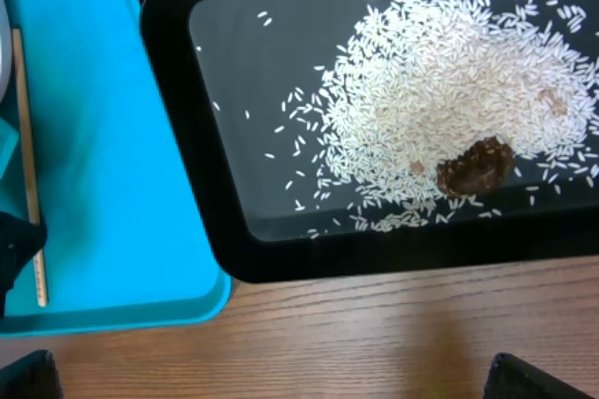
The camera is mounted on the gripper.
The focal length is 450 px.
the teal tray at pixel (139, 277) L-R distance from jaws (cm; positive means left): +11.1
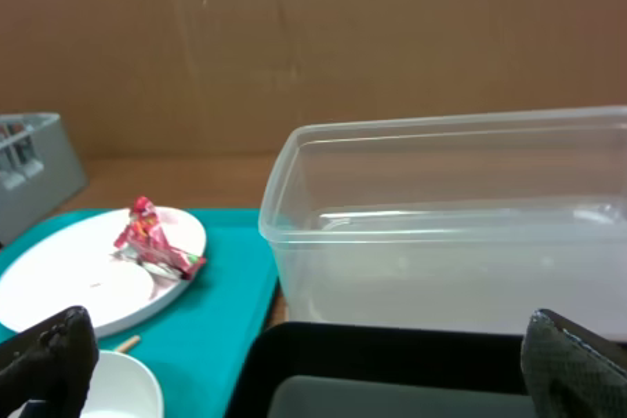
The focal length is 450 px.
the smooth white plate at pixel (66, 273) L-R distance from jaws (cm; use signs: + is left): +23.2
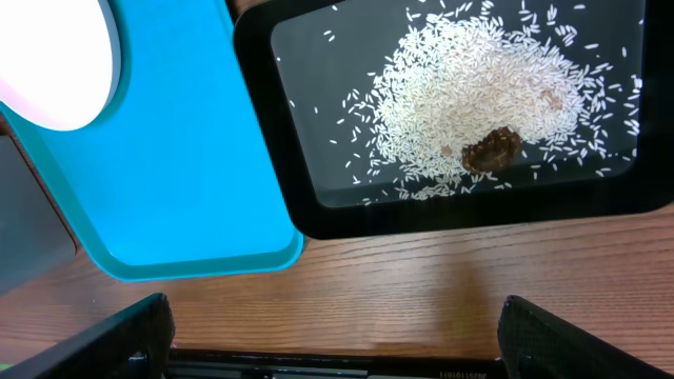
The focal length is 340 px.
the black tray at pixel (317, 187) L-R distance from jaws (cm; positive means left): +1.7
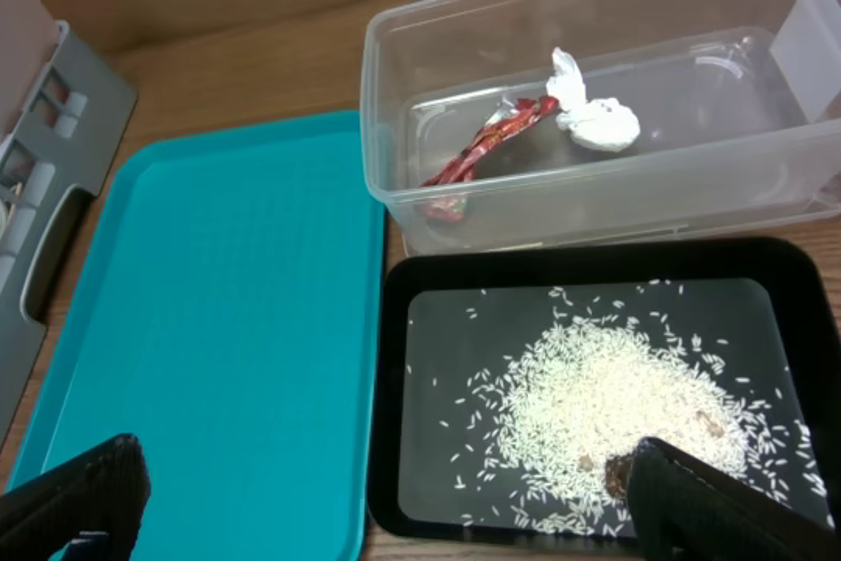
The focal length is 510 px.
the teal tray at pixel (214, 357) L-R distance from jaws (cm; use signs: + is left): +14.5
